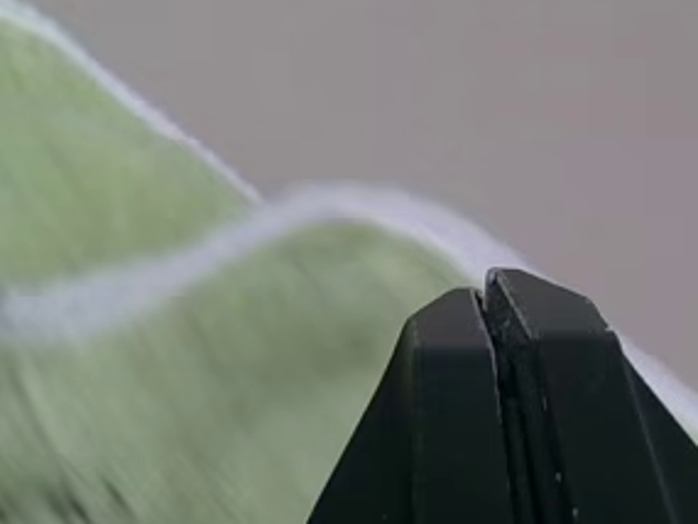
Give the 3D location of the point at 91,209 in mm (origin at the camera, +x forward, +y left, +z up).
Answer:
(212, 55, 11)

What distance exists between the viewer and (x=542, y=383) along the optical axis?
7.1 cm

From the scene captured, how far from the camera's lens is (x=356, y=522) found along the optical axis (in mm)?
65

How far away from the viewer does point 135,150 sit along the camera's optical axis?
231 millimetres

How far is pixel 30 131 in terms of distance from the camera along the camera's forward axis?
9.25 inches

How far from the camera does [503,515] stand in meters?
0.06

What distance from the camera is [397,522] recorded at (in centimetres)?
6.4

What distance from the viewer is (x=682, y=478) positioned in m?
0.07

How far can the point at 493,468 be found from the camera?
0.07m

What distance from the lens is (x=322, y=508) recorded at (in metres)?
0.07
